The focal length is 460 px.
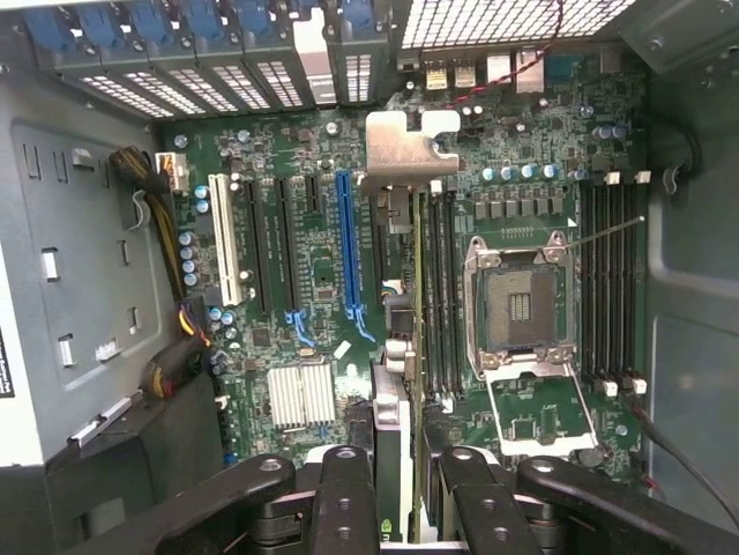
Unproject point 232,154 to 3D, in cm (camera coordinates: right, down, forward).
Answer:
(-9.0, -8.5, 30.0)

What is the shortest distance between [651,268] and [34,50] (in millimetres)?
372

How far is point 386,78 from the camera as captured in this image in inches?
11.03

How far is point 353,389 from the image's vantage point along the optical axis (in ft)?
1.063

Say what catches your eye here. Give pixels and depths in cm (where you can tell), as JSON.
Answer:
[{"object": "gpu", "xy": [389, 348]}, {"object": "motherboard", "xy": [288, 266], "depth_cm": 30.5}]

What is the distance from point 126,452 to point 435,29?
10.04 inches

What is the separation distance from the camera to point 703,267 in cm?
27.0

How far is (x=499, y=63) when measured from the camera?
0.885ft

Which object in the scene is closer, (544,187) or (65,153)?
(65,153)

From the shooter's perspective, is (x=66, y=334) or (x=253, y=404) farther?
(x=253, y=404)

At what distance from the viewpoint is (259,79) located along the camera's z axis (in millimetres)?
227

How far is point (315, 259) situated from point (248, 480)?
0.733 feet

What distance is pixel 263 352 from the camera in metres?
0.319

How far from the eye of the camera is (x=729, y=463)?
0.848ft

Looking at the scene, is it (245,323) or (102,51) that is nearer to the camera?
(102,51)

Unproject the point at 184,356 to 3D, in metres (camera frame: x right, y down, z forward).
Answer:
(-0.105, 0.042, 0.258)

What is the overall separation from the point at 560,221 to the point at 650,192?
6.5 centimetres

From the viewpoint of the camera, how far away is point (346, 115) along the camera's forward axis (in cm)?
29.9
